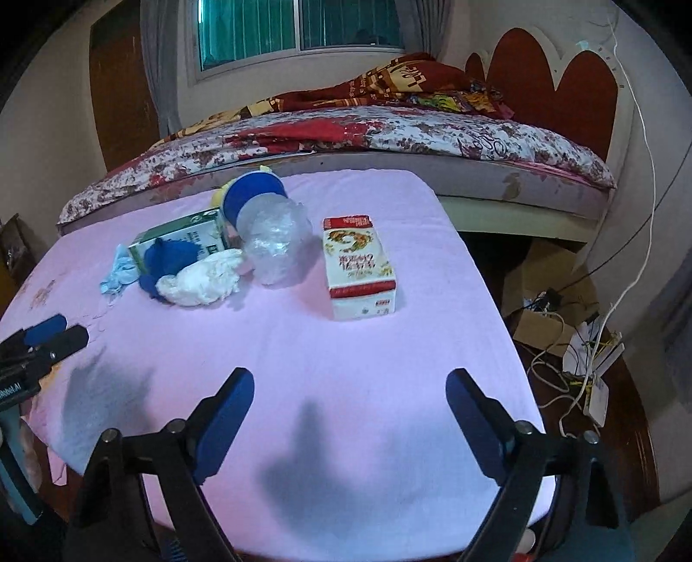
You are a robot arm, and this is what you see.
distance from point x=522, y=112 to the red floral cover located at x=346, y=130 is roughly 101.8 cm
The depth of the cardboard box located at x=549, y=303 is 72.3 cm.
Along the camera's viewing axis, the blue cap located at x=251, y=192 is 25.8 cm out.
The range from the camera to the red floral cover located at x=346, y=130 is 48.0 cm.
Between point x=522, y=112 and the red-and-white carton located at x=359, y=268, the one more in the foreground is the red-and-white carton located at x=359, y=268.
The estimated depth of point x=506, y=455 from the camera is 6.0 cm.
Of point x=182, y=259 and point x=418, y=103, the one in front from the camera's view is point x=182, y=259.
